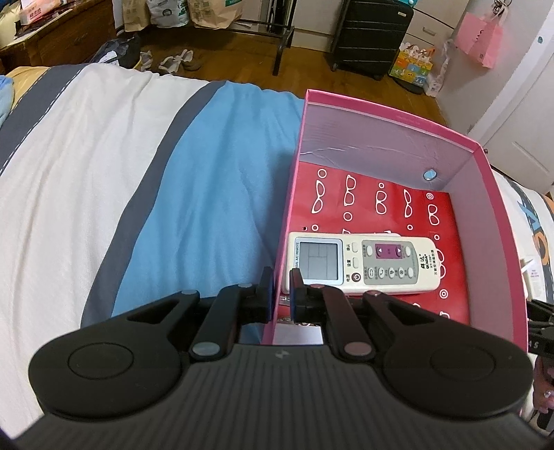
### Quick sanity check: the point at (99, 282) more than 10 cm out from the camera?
yep

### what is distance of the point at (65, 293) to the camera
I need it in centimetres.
about 17.9 cm

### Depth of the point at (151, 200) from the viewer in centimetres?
about 24.9 cm

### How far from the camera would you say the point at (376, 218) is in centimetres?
about 26.7 cm

